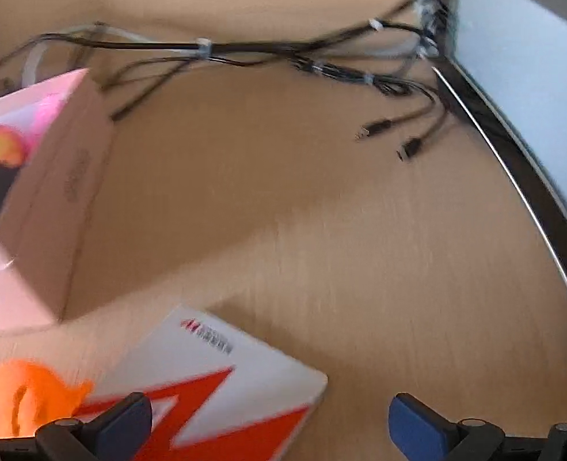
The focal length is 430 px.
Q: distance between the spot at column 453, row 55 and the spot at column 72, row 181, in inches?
Straight line: 11.9 inches.

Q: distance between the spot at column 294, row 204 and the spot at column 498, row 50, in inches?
Straight line: 6.8 inches.

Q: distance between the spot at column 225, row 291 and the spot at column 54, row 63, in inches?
Straight line: 13.9 inches.

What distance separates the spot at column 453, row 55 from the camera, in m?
The depth is 0.318 meters.

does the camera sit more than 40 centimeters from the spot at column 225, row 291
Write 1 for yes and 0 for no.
0

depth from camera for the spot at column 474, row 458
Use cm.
About 7.1 centimeters.

